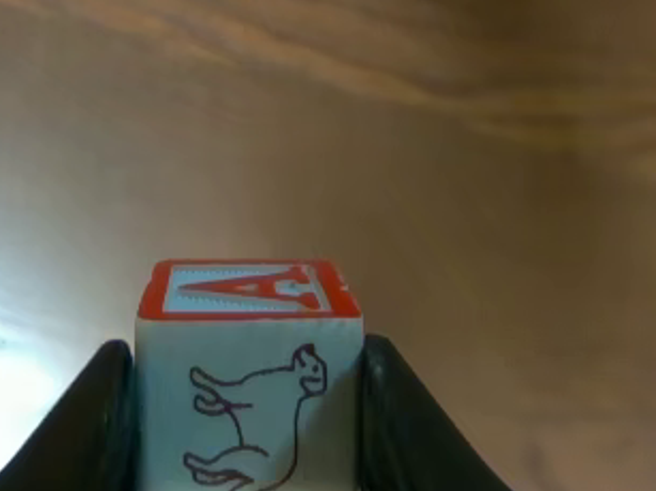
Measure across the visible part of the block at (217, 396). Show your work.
Physical size ≈ 2.7 cm
Edges: (139, 396), (357, 396)
Size in pixels = 357 − 139 = 218 px
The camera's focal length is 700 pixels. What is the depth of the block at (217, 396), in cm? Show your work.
Depth = focal length × physical size / size in pixels = 700 × 2.7 / 218 = 8.7 cm
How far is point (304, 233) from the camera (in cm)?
39.8
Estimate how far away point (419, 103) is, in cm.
40.4
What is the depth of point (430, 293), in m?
0.411
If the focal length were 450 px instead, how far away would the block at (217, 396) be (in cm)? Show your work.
Depth = focal length × physical size / size in pixels = 450 × 2.7 / 218 = 5.6 cm
